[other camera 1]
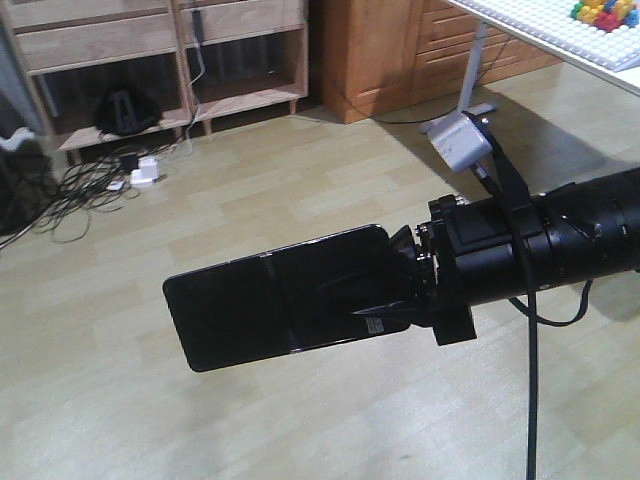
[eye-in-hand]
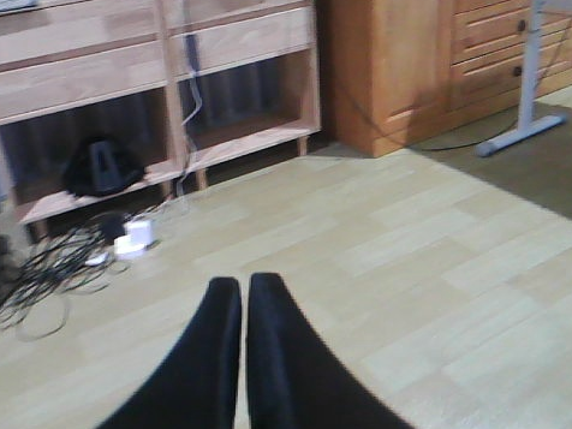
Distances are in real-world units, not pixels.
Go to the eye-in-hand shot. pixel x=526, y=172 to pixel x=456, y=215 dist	0.40 metres
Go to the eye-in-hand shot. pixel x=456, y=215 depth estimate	1.92 metres
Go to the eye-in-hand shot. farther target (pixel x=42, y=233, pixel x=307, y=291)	Pixel x=42, y=233
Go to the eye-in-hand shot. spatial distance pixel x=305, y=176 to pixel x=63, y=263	0.92 metres
